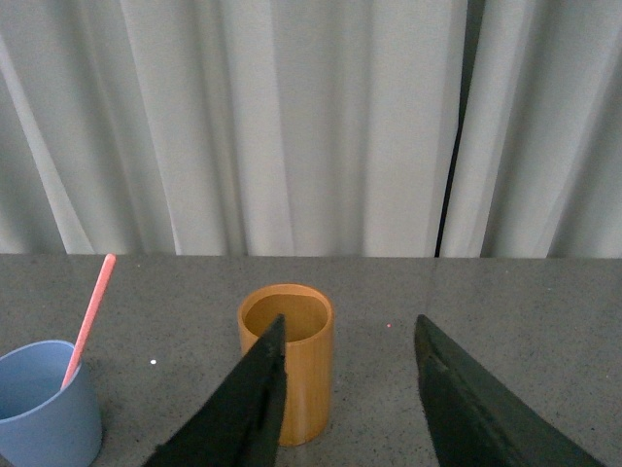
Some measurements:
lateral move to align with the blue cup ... left: 19.8 cm
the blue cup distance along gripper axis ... 9.8 cm
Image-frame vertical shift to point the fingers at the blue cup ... down
